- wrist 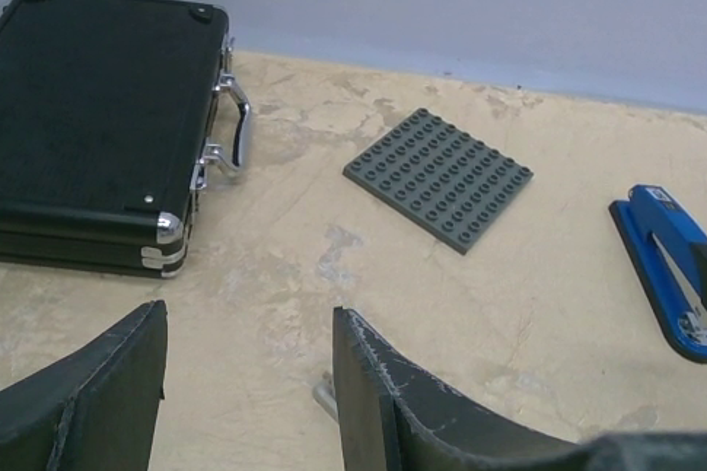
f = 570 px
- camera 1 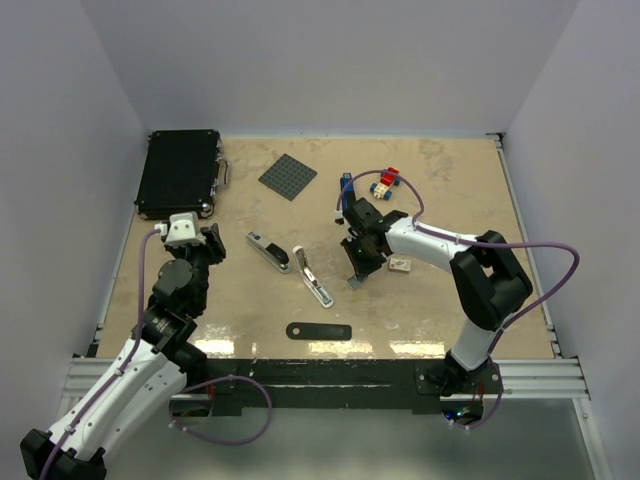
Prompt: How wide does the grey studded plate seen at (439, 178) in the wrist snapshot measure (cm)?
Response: around 12.7 cm

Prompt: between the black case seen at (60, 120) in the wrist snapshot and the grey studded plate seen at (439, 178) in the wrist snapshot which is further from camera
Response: the grey studded plate

